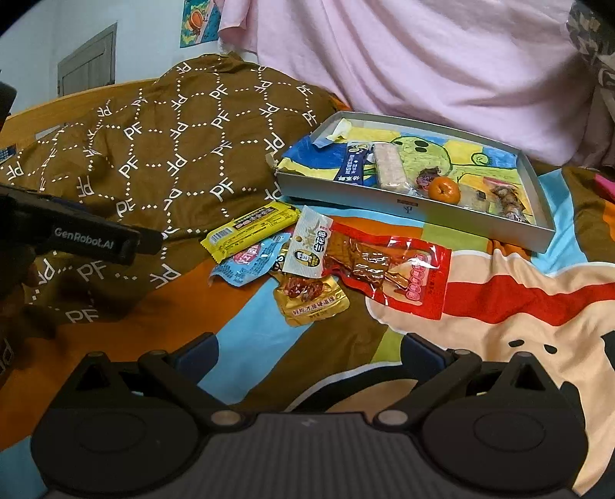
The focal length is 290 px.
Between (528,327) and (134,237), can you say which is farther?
(528,327)

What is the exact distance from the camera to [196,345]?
10.3cm

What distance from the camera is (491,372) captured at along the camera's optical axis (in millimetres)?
74

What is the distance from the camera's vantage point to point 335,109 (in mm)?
482

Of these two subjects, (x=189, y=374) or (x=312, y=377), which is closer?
(x=189, y=374)

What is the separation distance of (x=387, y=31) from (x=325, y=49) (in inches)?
5.50

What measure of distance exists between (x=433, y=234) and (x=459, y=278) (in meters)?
0.058

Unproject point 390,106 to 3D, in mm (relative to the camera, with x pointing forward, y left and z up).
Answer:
(475, -157, 313)

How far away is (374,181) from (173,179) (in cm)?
27.3

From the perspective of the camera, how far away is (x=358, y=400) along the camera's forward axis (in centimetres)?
17.6

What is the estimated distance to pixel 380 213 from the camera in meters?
0.322

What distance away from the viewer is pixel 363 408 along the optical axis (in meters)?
0.170

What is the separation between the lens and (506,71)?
1.146ft

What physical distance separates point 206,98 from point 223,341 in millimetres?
398

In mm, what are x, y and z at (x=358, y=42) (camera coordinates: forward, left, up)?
(442, -99, 459)

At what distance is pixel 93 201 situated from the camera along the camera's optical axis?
260 mm

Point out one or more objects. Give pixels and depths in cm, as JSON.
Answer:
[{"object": "tray", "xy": [404, 207], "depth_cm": 29.9}, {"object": "dark blue bar", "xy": [352, 167], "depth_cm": 36.8}, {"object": "bedsheet", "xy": [238, 330], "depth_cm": 22.7}]

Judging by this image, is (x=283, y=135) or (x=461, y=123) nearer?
(x=283, y=135)
